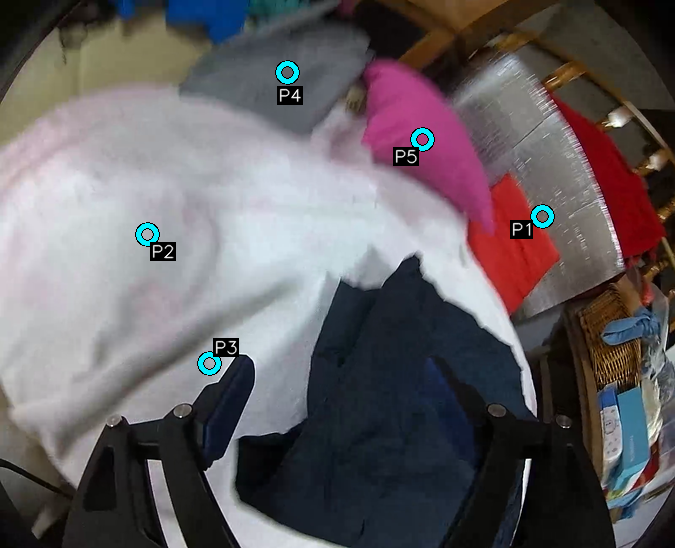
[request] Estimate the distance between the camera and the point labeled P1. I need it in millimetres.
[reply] 737 millimeters
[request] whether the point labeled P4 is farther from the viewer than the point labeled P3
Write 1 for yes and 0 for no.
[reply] 1
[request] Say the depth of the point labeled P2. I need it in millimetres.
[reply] 167 millimeters
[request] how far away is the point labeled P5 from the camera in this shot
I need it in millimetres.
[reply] 347 millimeters
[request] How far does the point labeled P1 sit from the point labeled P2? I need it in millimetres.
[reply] 1128 millimeters
